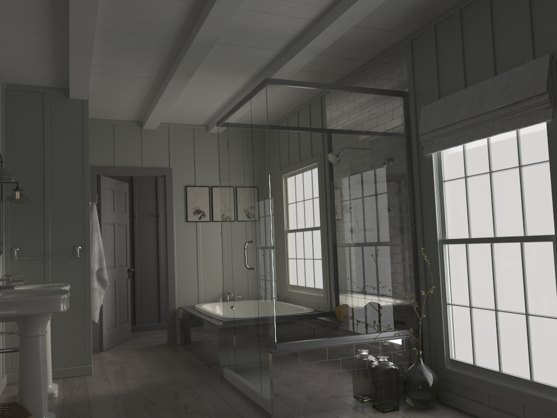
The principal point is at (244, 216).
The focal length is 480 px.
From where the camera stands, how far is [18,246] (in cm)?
448

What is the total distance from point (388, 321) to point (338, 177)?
1150 mm

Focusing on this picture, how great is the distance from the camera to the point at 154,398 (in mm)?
3811

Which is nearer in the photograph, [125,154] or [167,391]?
[167,391]

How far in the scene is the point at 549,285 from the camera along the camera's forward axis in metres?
2.71

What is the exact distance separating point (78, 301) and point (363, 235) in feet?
9.10

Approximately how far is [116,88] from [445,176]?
3.18m

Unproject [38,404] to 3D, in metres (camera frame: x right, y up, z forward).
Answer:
(-1.36, -1.24, 3.16)

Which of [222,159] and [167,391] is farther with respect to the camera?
[222,159]

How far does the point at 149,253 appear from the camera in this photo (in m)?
7.20

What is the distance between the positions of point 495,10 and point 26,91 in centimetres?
400

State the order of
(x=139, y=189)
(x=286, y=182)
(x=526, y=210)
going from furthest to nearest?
(x=139, y=189) → (x=286, y=182) → (x=526, y=210)

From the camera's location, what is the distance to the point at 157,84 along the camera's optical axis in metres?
4.69

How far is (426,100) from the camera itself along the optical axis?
3.60 m

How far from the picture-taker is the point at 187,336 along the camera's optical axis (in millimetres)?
5577

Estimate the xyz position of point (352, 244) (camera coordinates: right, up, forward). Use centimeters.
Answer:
(80, -20, 357)

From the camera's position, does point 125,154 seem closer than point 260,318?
No

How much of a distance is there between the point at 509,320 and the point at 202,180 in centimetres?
406

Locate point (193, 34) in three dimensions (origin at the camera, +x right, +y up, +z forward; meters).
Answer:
(-0.38, 1.33, 3.52)

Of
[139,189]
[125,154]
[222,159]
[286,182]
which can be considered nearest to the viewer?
[286,182]

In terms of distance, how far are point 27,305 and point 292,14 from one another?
2.63 m

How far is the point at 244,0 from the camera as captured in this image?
2968mm

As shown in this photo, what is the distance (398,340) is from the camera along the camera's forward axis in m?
3.59
